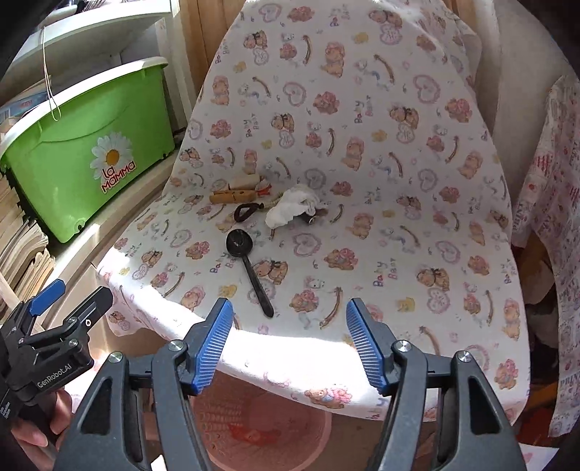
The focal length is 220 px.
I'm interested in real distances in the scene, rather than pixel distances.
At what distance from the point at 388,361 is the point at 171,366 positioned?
0.08m

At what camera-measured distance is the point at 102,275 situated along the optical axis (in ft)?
0.80

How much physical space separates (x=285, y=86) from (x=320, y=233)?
20.3 cm

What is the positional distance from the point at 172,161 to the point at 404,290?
547 millimetres

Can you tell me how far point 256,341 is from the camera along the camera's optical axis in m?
0.17

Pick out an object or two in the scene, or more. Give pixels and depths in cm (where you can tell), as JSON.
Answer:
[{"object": "black spoon", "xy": [240, 243], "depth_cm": 24.5}, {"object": "green lidded box", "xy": [87, 151]}, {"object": "pink perforated basket", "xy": [264, 428], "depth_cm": 39.9}, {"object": "dark ring", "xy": [246, 210]}, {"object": "wooden clothespin", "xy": [232, 196], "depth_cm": 31.6}, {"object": "chair seat", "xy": [362, 253], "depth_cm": 22.6}]

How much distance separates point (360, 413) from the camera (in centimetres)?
12.8

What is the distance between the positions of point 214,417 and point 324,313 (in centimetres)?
36.3

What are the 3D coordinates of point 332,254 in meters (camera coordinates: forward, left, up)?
(0.230, -0.044, -0.011)

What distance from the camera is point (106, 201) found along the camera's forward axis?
0.37 metres

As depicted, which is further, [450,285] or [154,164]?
[154,164]

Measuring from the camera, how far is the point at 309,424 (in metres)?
0.39

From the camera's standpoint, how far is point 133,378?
0.190 ft

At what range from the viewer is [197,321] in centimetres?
18.8

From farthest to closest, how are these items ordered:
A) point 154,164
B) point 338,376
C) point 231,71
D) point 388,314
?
point 154,164 > point 231,71 > point 388,314 > point 338,376

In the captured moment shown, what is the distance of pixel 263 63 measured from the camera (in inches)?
8.89

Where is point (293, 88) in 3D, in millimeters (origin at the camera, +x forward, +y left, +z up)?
(241, -5, 204)

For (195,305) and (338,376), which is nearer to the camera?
(338,376)
